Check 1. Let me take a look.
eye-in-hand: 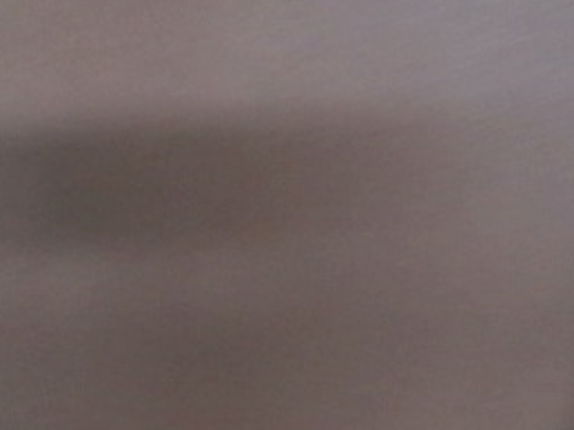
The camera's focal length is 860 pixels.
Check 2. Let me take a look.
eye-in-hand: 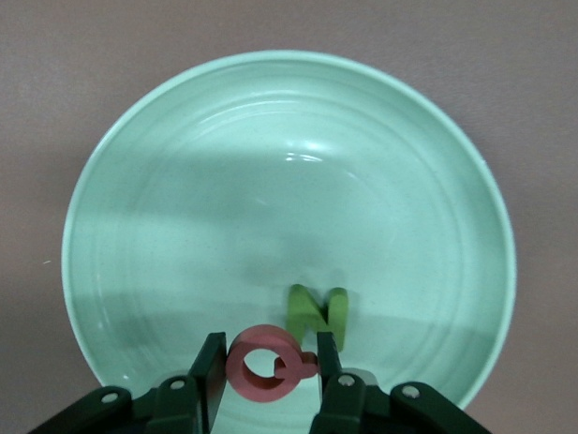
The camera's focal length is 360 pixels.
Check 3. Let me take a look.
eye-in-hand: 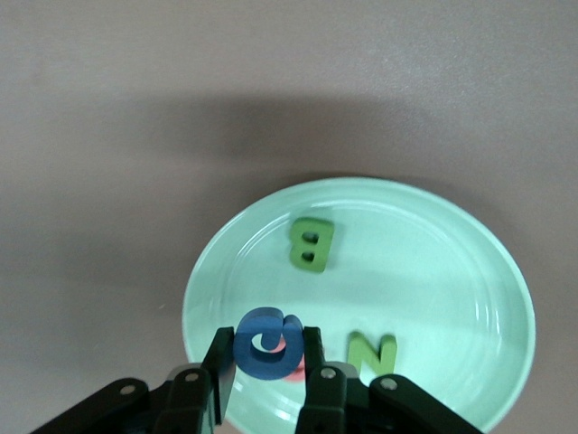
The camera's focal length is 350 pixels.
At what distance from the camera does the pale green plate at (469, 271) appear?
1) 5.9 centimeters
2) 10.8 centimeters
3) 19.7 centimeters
3
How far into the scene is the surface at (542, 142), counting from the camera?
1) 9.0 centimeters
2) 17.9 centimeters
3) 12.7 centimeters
2
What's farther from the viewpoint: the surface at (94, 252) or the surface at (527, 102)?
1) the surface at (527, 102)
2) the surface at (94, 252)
2
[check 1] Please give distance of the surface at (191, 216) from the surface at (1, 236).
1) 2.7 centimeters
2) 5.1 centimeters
2
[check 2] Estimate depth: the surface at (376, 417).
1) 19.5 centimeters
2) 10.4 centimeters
2
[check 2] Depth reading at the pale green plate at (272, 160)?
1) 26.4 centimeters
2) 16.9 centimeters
2
